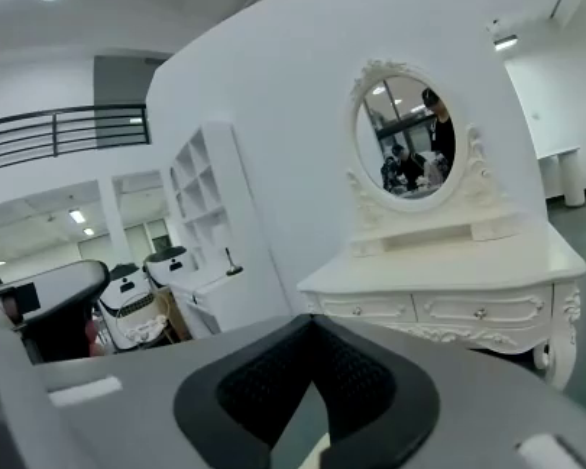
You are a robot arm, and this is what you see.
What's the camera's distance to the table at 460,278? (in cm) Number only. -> 49.7
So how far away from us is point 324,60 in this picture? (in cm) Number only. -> 92.1
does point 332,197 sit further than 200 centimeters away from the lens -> no
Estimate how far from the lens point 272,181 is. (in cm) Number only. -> 145.5
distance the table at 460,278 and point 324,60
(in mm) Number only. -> 1165
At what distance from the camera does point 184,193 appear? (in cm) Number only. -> 194.0
